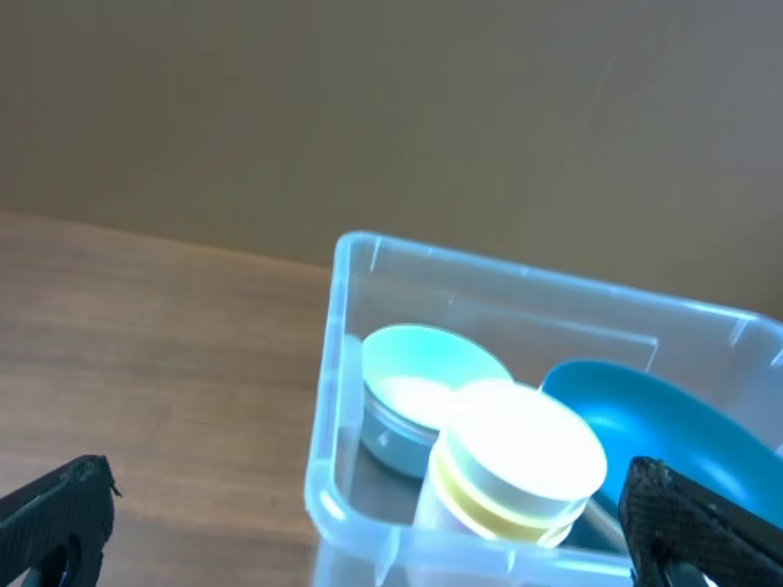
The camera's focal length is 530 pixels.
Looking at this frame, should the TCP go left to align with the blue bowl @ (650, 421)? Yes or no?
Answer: no
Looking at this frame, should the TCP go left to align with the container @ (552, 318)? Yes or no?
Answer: no
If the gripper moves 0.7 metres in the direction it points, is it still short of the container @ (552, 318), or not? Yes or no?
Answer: no
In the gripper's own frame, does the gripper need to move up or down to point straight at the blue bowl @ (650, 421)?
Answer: down
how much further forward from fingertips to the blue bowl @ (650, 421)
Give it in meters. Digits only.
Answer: 0.275
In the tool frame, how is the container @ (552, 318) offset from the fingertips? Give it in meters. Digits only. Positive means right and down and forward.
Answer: [0.151, 0.140, 0.316]
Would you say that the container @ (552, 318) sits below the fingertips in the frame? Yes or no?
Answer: no
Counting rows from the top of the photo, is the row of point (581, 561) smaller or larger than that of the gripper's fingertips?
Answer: larger
